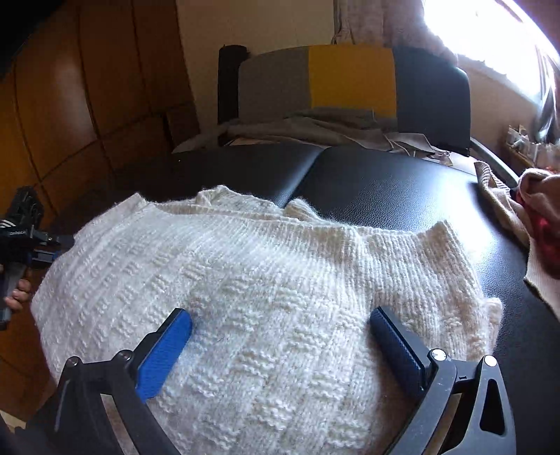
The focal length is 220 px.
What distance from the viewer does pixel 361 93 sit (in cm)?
66.5

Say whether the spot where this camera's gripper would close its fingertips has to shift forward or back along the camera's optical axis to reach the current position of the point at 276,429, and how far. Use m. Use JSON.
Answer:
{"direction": "back", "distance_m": 0.060}

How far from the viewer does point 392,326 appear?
0.090m

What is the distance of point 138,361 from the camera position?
0.212 feet

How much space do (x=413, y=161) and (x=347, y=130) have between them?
41.8 cm

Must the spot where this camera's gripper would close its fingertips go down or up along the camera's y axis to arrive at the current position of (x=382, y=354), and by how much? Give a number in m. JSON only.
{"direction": "down", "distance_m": 0.021}

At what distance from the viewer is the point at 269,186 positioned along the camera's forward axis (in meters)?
0.307

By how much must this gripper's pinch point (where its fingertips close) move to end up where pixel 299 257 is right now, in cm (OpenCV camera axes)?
(1.4, -2.8, 2.5)

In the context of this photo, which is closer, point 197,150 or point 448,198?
point 448,198

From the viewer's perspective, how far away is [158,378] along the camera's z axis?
0.232 ft

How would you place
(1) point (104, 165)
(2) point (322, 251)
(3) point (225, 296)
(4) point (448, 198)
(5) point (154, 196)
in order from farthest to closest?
1. (1) point (104, 165)
2. (5) point (154, 196)
3. (4) point (448, 198)
4. (2) point (322, 251)
5. (3) point (225, 296)

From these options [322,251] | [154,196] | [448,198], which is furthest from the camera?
[154,196]

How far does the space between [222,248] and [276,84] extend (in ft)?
3.146

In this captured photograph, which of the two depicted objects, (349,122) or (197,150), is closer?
(197,150)

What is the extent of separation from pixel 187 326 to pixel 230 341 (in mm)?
27

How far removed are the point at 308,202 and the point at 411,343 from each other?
0.211 meters

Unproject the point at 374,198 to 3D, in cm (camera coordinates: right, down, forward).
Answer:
(12.3, -6.0, 25.3)

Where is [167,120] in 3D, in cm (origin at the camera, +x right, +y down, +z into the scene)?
(-66.2, -74.0, 100.0)

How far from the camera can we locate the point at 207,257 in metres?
0.158

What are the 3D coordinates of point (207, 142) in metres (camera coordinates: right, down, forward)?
(-0.296, -0.423, 0.782)

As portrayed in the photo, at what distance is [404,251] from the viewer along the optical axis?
146mm

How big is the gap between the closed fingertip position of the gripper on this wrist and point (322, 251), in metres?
0.052

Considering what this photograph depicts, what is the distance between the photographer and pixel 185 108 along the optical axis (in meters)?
1.097

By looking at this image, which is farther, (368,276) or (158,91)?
(158,91)

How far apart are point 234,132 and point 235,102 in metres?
0.273

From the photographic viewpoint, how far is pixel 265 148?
1.455ft

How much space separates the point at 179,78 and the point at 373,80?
1.154 metres
